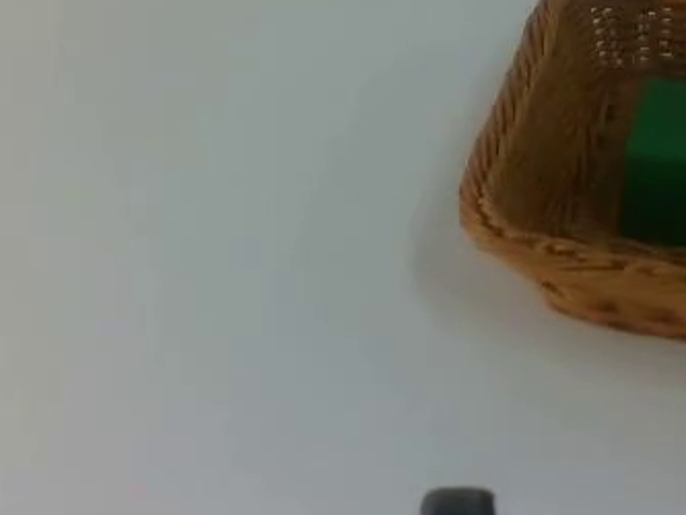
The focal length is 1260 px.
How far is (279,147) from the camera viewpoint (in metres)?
0.61

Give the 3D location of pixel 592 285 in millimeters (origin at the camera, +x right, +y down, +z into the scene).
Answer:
(91, 10, 460)

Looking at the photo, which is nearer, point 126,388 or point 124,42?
point 126,388

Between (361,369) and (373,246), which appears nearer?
(361,369)

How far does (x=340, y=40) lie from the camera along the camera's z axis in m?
0.66

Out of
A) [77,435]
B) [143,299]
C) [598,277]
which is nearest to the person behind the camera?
[598,277]

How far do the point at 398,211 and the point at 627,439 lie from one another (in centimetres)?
15.3

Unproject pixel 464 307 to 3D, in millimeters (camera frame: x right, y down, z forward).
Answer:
(51, 21, 530)

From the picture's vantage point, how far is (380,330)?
0.53 m

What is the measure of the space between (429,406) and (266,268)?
104 millimetres

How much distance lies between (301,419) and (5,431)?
119 mm

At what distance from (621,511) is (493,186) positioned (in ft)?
0.43

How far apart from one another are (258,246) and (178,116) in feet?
0.34

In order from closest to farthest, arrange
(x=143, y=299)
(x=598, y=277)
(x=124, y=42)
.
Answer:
(x=598, y=277) < (x=143, y=299) < (x=124, y=42)

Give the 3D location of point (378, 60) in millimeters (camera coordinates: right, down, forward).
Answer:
(18, -101, 642)

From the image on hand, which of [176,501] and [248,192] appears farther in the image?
[248,192]

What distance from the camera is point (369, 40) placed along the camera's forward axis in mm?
654

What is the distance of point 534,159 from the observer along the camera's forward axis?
0.52 metres

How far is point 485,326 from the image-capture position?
0.52m

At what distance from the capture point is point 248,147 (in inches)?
24.02

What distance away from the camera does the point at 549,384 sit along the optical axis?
0.50 metres

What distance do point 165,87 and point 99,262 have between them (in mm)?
118

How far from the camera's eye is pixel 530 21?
0.55 meters
